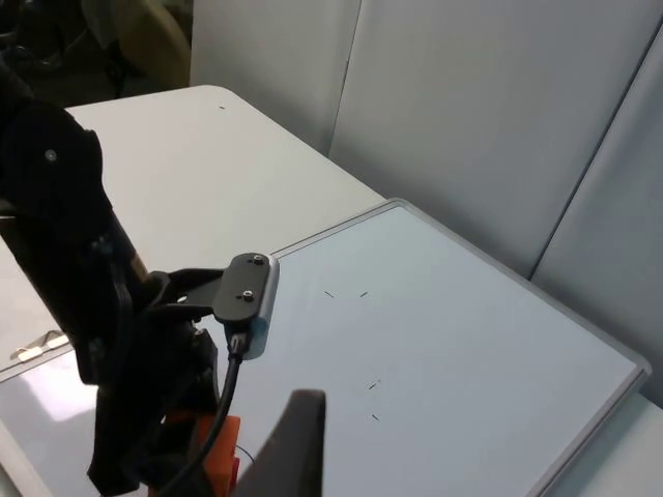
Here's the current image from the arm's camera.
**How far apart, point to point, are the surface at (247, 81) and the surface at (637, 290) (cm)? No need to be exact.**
75 centimetres

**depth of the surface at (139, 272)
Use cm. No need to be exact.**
36 centimetres

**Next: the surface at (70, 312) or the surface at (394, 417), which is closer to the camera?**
the surface at (70, 312)

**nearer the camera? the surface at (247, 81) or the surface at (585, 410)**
the surface at (585, 410)

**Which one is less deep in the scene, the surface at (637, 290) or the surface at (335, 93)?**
the surface at (637, 290)

